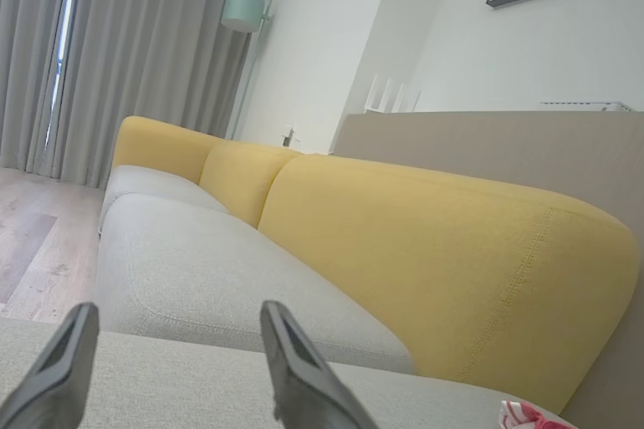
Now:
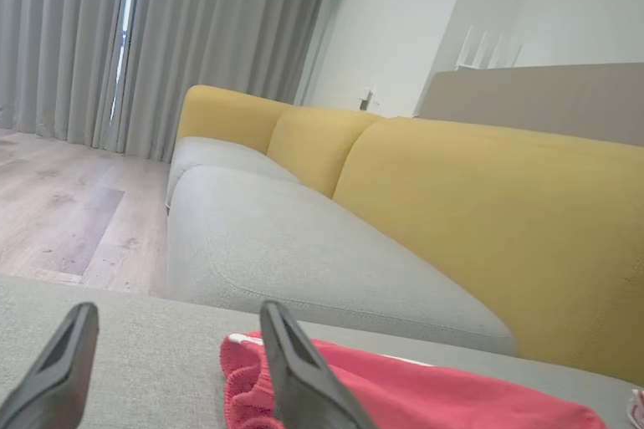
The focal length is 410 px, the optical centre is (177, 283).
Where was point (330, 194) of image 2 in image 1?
[255, 224]
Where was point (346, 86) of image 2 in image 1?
[271, 123]
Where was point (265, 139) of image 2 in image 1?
[197, 170]
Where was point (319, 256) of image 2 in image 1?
[235, 282]
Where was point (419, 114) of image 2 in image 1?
[334, 151]
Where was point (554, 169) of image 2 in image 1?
[441, 203]
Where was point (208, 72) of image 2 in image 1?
[143, 104]
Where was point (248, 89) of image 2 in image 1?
[182, 121]
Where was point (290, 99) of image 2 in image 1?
[222, 133]
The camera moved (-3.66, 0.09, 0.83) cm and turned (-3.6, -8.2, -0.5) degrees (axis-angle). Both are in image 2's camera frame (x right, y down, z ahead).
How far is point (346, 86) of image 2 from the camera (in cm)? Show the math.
In image 1: (271, 123)
Lens distortion: small
With the camera's turn undone = (271, 123) rotated by (3.6, 8.2, 0.5) degrees = (341, 85)
Parallax in x = 341 - 346 = -5 px, too small to triangulate
Estimated depth ≈ 243.7 cm
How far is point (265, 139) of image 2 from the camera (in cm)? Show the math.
In image 1: (197, 170)
Lens distortion: small
With the camera's turn undone = (197, 170) rotated by (3.6, 8.2, 0.5) degrees = (259, 140)
Parallax in x = 259 - 265 = -6 px, too small to triangulate
Estimated depth ≈ 268.6 cm
